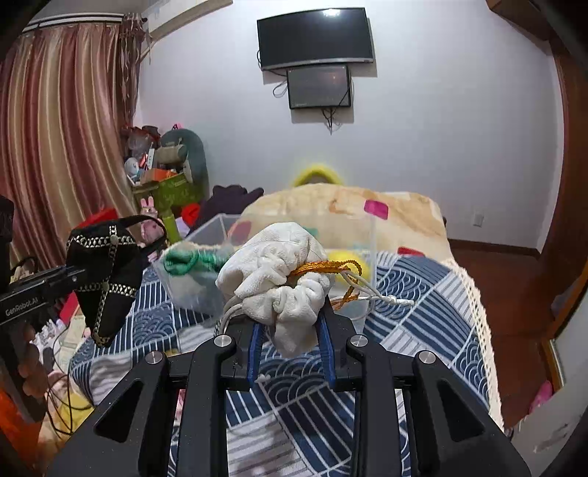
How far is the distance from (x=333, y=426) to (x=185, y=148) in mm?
1844

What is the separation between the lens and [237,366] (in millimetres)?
67

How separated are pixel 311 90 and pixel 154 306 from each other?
1407 mm

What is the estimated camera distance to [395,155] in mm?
1290

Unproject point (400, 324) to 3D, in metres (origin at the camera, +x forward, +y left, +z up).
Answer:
(0.204, -0.117, -0.083)

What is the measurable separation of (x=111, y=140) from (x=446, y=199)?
8.529 feet

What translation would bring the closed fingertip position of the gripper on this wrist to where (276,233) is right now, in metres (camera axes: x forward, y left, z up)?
(-0.016, 0.007, 0.041)

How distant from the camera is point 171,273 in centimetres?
23.4

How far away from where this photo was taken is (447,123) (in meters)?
1.046

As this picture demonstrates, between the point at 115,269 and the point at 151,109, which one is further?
the point at 151,109

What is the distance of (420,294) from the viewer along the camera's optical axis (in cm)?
22.2

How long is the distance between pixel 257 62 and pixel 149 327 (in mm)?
1666

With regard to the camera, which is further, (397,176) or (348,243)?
(397,176)

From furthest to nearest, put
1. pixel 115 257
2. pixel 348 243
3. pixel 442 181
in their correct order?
pixel 442 181 > pixel 348 243 > pixel 115 257

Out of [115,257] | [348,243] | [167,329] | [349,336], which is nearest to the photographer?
[349,336]

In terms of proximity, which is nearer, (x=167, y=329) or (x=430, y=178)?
(x=167, y=329)

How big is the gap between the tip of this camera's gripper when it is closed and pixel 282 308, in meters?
0.044

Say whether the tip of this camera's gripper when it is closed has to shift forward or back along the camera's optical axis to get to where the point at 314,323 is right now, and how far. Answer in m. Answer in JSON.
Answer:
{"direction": "back", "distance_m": 0.037}

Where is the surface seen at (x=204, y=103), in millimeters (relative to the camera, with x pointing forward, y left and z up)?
(1447, 646, 1100)

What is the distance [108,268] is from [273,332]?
15.8 centimetres

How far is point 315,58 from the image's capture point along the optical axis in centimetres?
104.9

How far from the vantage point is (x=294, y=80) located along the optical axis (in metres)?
1.160

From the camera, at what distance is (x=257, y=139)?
151.5 cm

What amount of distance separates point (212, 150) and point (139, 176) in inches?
25.21

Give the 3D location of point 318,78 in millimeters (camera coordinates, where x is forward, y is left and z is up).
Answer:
(1116, -187, 1013)

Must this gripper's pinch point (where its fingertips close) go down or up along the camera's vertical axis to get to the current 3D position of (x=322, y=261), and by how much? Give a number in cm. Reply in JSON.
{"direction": "up", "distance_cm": 2.8}

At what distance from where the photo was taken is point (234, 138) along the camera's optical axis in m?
1.550
